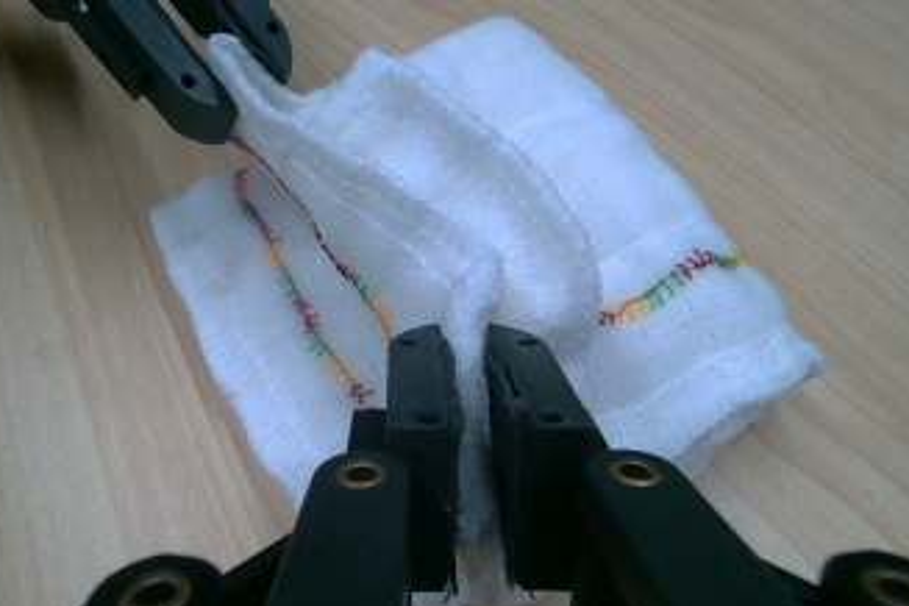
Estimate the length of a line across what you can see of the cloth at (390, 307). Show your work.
True size ≈ 12.5 cm
Edges: (245, 428), (624, 114)
Apparent size = √((624 − 245)² + (428 − 114)²) = 492 px
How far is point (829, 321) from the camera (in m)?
0.169
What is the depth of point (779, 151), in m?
0.206
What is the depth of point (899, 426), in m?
0.151
